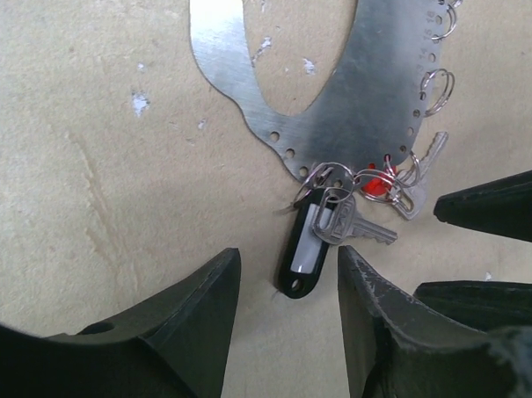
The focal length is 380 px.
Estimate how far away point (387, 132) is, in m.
0.182
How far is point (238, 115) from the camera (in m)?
0.149
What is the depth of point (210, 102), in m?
0.143
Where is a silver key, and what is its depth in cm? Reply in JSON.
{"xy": [346, 224], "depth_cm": 17.2}
